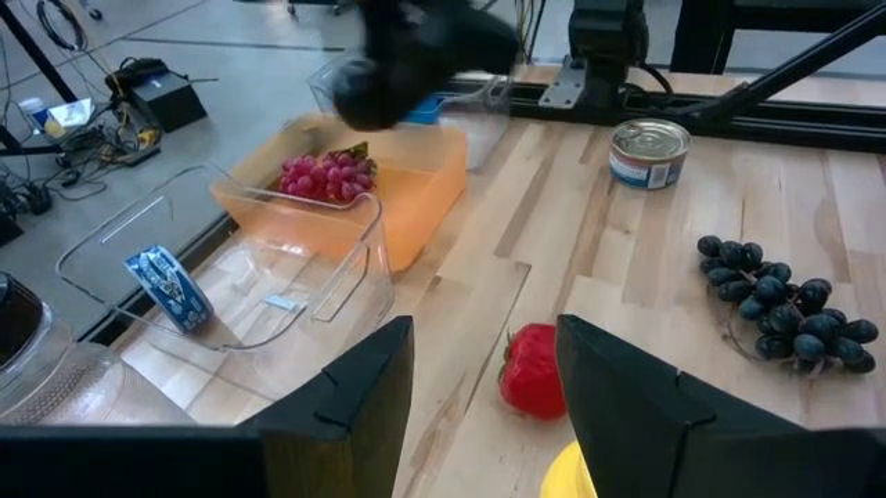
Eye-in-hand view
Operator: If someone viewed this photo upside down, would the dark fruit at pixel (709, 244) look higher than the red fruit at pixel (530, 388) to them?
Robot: no
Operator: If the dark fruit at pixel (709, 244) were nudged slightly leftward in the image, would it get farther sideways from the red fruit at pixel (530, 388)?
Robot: no
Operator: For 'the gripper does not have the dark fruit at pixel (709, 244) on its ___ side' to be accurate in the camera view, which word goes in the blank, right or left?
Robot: left
